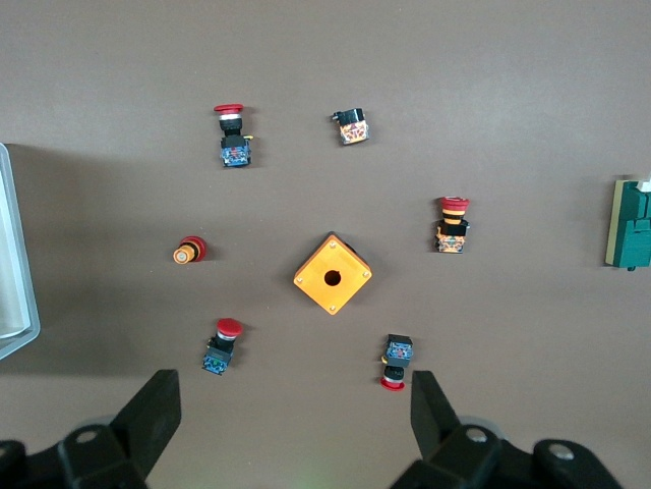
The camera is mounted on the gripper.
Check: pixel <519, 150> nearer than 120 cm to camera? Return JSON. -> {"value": true}
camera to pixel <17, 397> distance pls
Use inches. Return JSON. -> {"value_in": 24.5}
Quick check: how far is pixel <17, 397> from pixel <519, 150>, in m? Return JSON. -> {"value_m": 0.846}
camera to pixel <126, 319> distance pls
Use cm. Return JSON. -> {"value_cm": 59.2}
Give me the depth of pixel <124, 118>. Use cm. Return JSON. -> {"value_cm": 52.7}
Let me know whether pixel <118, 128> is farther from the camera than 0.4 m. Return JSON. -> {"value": true}
